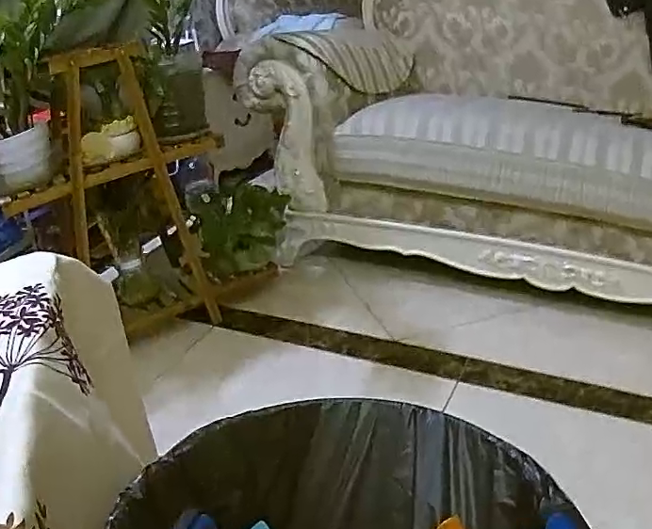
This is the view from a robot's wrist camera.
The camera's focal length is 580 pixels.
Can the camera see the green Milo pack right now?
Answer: No
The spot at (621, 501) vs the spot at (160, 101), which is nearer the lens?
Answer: The spot at (621, 501)
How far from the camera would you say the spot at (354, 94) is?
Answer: 1.66 m
